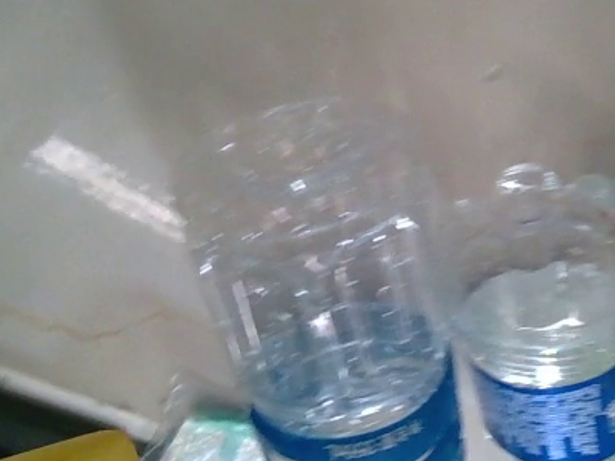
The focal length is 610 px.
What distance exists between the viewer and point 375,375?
14.8 centimetres

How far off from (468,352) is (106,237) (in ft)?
0.369

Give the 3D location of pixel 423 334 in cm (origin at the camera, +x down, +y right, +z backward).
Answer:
(2.6, 2.9, -15.0)

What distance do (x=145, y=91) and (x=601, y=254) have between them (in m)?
0.135

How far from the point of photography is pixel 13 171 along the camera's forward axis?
0.172 metres

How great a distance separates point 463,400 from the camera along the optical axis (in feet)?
0.782

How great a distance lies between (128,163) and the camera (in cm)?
17.6

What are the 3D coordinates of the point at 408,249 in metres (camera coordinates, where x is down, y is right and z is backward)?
(0.004, 0.024, -0.139)

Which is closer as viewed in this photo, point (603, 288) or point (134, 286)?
point (603, 288)

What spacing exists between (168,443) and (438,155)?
13.6 centimetres

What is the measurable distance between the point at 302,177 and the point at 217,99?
0.042 metres

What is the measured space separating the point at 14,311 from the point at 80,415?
0.045 m

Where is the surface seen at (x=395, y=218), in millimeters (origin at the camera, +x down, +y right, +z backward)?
(-3, 20, -136)

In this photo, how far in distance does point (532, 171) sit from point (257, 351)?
0.113 metres

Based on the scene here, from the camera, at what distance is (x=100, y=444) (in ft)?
0.291

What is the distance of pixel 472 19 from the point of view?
173 mm

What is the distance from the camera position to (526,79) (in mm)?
184

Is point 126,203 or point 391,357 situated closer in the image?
point 391,357

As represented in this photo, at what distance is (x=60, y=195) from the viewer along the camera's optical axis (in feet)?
0.580

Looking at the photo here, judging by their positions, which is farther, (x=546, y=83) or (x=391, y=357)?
(x=546, y=83)

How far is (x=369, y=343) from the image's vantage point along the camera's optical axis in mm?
145
